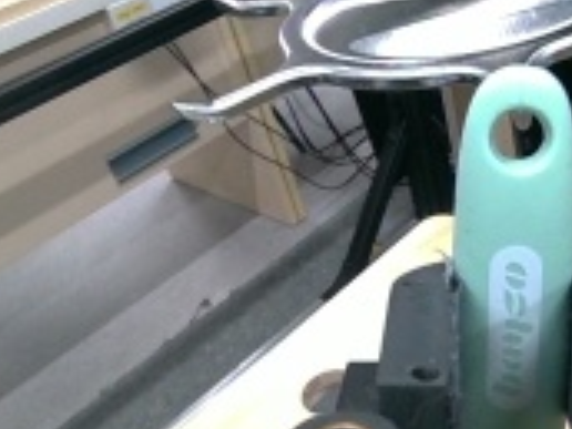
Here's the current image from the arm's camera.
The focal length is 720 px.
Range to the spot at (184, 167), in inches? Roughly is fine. In camera coordinates, the spot at (184, 167) has a depth of 88 inches.
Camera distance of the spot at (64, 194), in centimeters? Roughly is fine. The spot at (64, 194) appears at a camera distance of 157 centimeters.
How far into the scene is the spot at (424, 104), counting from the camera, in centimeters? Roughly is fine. From the lens, the spot at (424, 104) is about 156 centimeters away.
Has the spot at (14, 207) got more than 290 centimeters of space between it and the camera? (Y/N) N.
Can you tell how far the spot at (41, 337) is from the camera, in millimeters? In this image, the depth of the spot at (41, 337) is roughly 1879 millimeters.
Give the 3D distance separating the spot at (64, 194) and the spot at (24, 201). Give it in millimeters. The real-world distance between the spot at (64, 194) and the spot at (24, 201) is approximately 77 millimeters.
